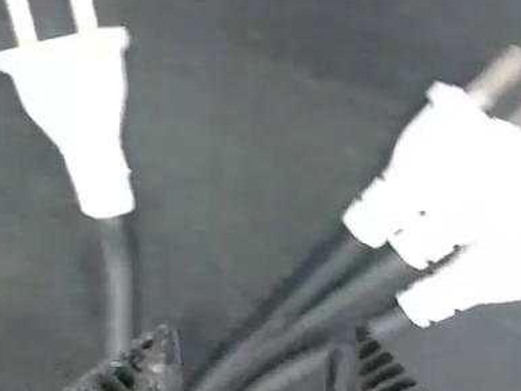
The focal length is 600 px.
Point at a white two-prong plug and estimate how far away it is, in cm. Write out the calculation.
Location: (67, 77)
Opposite edges: (16, 88), (125, 84)
Apparent size = sqrt((125 - 16)**2 + (88 - 84)**2) = 109 px
Real size ~ 2.3 cm
Depth = focal length * real size / apparent size = 600 * 2.3 / 109 = 12.7 cm
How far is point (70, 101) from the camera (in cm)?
13.4
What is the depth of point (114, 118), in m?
0.138
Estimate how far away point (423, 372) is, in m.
0.187
